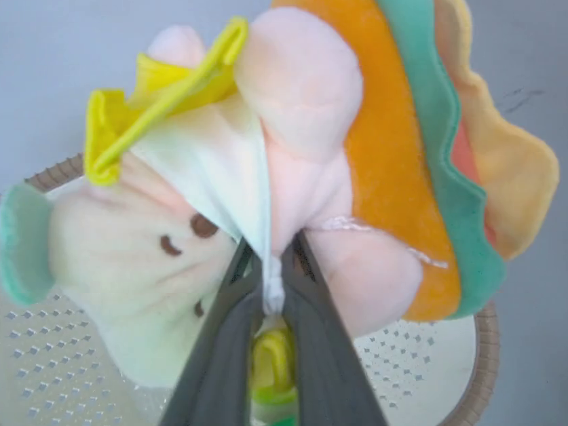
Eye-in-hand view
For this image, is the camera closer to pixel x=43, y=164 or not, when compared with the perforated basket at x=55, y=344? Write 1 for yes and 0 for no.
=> 0
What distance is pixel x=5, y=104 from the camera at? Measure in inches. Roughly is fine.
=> 8 in
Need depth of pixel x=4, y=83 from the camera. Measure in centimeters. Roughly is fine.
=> 20 cm
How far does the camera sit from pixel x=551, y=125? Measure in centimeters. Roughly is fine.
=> 44 cm
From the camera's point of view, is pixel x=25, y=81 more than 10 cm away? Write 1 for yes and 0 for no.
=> 1
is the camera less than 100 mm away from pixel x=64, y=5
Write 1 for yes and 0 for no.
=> 0
